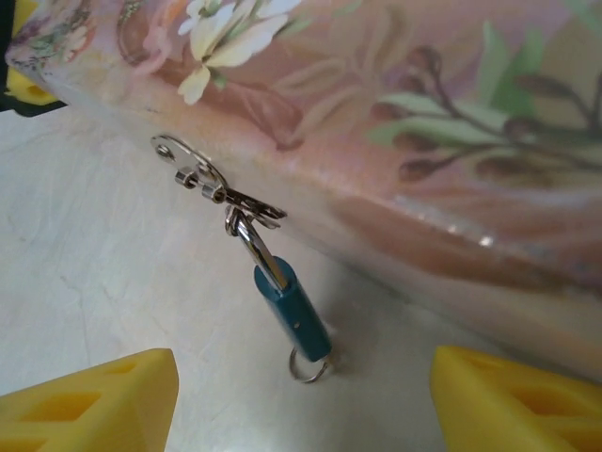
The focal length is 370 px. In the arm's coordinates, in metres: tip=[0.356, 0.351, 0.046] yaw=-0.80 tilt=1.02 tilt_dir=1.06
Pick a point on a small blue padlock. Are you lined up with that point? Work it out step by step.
Small blue padlock: pixel (292, 311)
Spot straight below the gripper: (345, 379)
Offset right in the image ≈ -0.002 m
Offset up in the image ≈ 0.013 m
Image right, in the arm's axes = (cos(yaw), sin(yaw)) = (cos(-0.80), sin(-0.80)) = (0.697, -0.717)
Image up, in the arm's axes = (-sin(yaw), cos(yaw)) = (0.717, 0.697)
Move = offset right × image right + offset up × image up = -0.002 × (0.697, -0.717) + 0.013 × (0.717, 0.697) = (0.008, 0.010) m
Target = tip + move = (0.356, 0.351) + (0.008, 0.010) = (0.364, 0.361) m
Length of the move = √(0.008² + 0.010²) = 0.013 m
Lined up (within 0.02 m)? 0.013 < 0.02, so yes
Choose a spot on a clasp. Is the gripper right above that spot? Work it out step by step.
Clasp: pixel (246, 209)
Spot straight below the gripper: (345, 379)
Offset right in the image ≈ -0.002 m
Offset up in the image ≈ 0.033 m
Image right, in the arm's axes = (cos(yaw), sin(yaw)) = (cos(-0.80), sin(-0.80)) = (0.697, -0.717)
Image up, in the arm's axes = (-sin(yaw), cos(yaw)) = (0.717, 0.697)
Move = offset right × image right + offset up × image up = -0.002 × (0.697, -0.717) + 0.033 × (0.717, 0.697) = (0.022, 0.024) m
Target = tip + move = (0.356, 0.351) + (0.022, 0.024) = (0.378, 0.375) m
Length of the move = √(0.022² + 0.024²) = 0.033 m
Lined up (within 0.02 m)? 0.033 ≥ 0.02, so no
